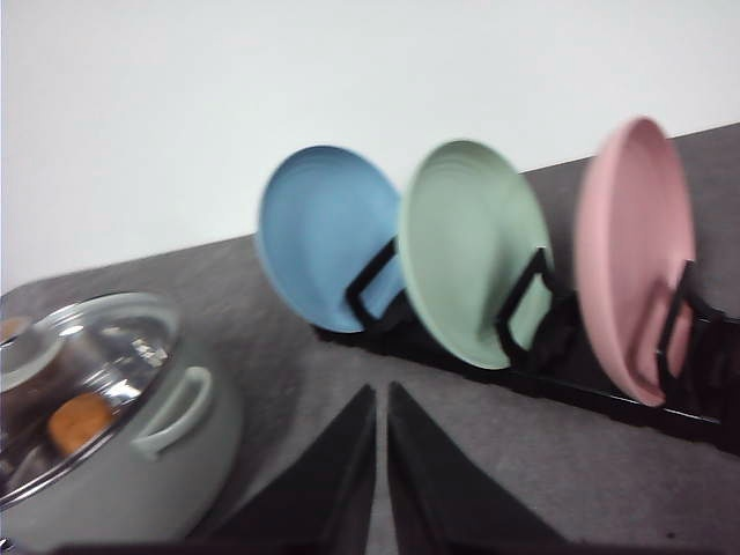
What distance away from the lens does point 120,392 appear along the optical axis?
51.5 cm

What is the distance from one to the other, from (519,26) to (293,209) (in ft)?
1.26

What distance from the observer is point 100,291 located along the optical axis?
0.88 m

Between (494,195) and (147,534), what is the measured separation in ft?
1.32

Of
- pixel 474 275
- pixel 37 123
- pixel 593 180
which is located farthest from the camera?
pixel 37 123

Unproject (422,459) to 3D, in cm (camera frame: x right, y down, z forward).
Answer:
(0.7, 3.1, 8.8)

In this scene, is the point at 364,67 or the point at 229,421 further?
the point at 364,67

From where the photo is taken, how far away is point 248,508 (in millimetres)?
75

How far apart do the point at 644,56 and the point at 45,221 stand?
98.0cm

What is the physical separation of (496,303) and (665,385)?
0.515ft

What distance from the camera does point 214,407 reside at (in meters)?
0.41

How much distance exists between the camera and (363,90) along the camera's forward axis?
2.409 ft

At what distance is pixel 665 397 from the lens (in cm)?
37.1

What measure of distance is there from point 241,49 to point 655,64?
1.789 feet

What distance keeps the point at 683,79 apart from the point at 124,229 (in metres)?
0.89

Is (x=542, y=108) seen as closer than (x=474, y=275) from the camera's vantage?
No

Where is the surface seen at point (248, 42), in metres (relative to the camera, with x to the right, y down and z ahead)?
(-0.181, -0.320, 0.720)

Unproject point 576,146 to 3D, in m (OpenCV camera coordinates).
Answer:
(0.276, -0.183, 0.739)

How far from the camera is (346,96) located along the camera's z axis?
742 mm

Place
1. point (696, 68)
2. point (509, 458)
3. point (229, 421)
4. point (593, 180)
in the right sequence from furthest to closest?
1. point (696, 68)
2. point (229, 421)
3. point (509, 458)
4. point (593, 180)

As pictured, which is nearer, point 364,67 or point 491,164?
point 491,164

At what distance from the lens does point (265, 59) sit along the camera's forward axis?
2.393 ft

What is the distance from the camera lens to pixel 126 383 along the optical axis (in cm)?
51.6
